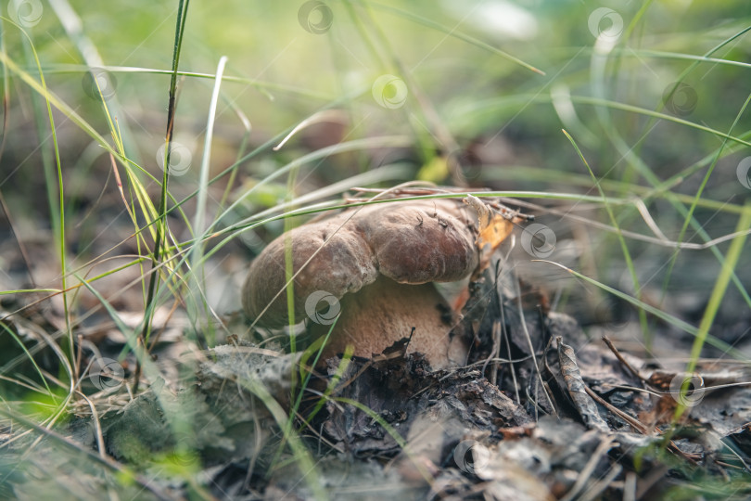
From the lens, the blade of grass in foreground at (622, 245) is about 0.208m away.
From where the picture was taken, the small stick at (622, 359) is about 0.190m away.
The distance between the camera and the mushroom at (372, 278) comes out to 0.182m.
As far as I can tell, the dry plant stem at (531, 346) is 0.193m from the camera.
The spot at pixel (438, 253) sits 0.181m from the camera.
The spot at pixel (678, 297) appears at a camera distance of 0.279m.
In this image, the depth of the spot at pixel (426, 384) is roughly 0.176m.
The camera sees the spot at pixel (271, 376) at a depth of 0.160m.
